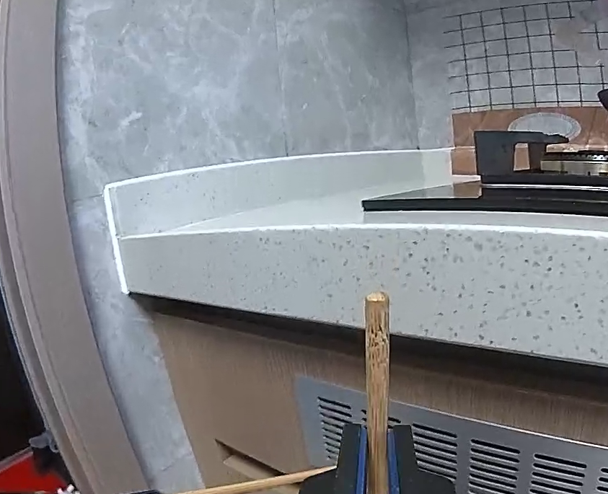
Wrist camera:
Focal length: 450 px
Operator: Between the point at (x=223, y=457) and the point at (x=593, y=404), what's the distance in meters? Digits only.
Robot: 0.36
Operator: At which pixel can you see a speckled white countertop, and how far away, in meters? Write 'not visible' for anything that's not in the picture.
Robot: (x=523, y=293), 0.16 m
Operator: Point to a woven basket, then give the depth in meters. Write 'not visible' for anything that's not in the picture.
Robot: not visible
